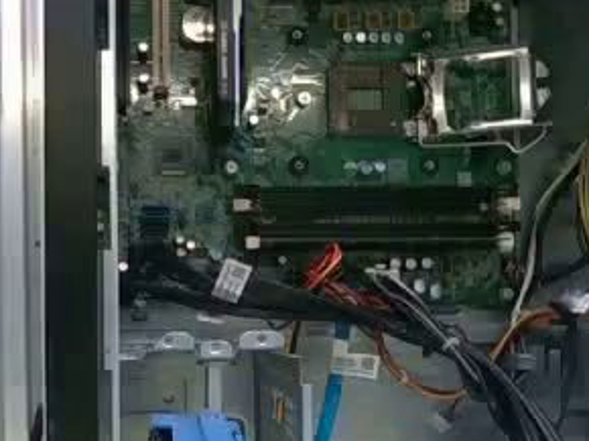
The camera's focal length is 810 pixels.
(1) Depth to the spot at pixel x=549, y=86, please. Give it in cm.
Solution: 47.2cm
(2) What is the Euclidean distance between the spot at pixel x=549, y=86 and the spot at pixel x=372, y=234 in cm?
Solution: 12.4cm
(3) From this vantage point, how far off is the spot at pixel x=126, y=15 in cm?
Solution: 45.6cm
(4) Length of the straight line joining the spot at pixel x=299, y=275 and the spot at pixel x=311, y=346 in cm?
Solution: 4.4cm
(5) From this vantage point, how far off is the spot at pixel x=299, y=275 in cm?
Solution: 45.3cm
